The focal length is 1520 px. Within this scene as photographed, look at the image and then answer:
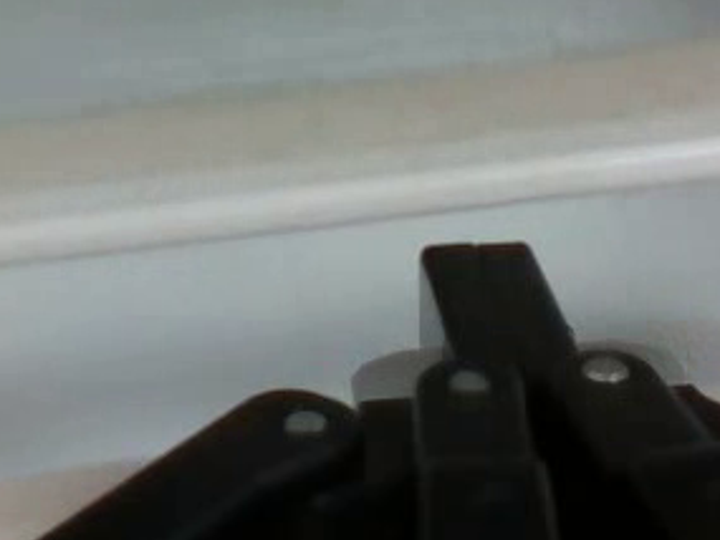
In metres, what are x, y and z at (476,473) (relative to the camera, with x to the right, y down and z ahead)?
(0.009, 0.017, 0.128)

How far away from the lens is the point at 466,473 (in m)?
0.13

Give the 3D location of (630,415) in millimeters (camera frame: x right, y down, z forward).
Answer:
(24, 13, 143)

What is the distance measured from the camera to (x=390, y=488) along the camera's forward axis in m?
0.14

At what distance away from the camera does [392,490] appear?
0.459 feet

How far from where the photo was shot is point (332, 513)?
0.452ft

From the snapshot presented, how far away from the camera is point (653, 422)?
0.466ft

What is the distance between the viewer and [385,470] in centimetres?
14.2

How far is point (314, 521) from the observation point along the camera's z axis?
5.41 inches

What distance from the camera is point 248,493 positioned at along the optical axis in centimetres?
13.3

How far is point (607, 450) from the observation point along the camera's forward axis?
0.448 ft
